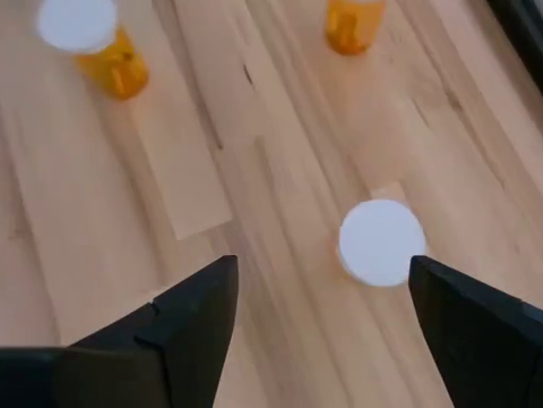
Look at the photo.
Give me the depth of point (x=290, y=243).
256 mm.
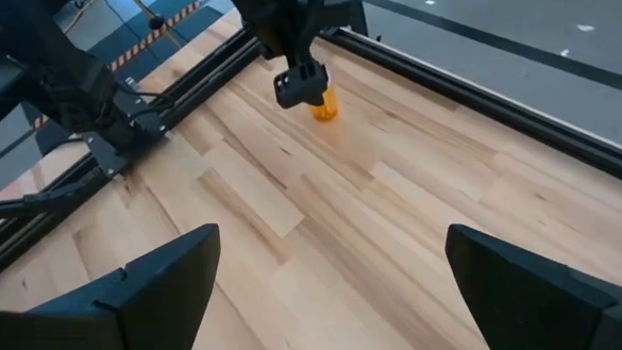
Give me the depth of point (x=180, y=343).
80 mm.
